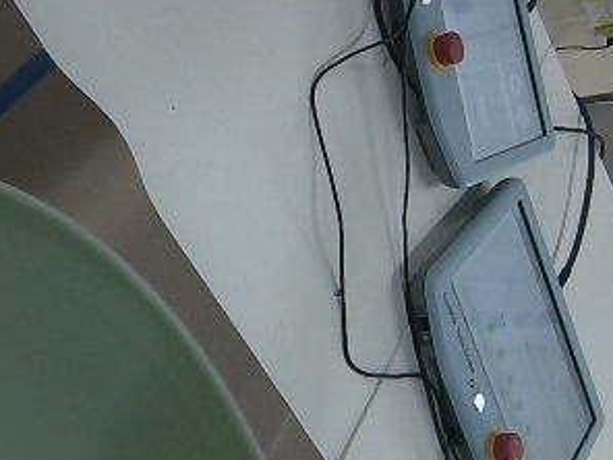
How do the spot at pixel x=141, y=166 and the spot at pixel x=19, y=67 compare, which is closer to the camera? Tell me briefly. the spot at pixel x=19, y=67
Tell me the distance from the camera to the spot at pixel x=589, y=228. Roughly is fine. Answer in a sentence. That's 113 cm.
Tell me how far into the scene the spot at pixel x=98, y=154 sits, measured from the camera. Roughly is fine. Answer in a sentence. The camera is 44 cm from the spot at pixel x=98, y=154.
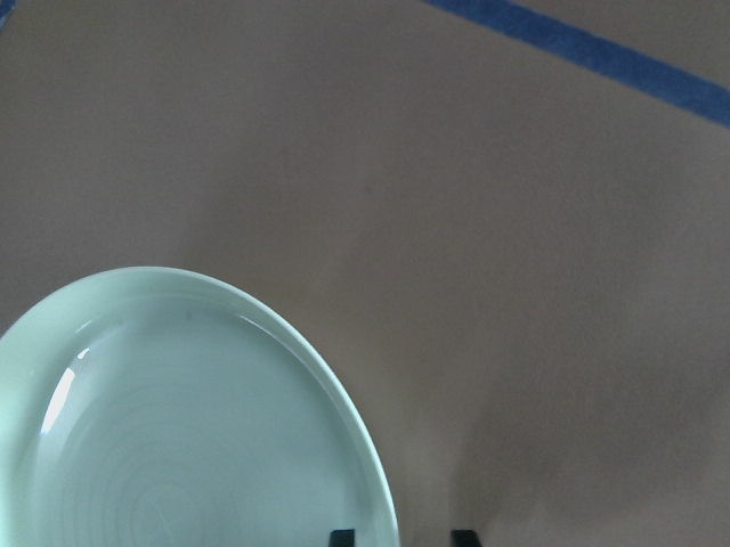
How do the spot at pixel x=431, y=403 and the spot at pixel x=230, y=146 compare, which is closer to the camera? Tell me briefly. the spot at pixel x=431, y=403
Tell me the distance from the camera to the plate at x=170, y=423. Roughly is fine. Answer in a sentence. That's 19 cm.
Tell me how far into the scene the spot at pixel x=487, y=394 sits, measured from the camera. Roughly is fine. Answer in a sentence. The camera is 16 cm from the spot at pixel x=487, y=394.
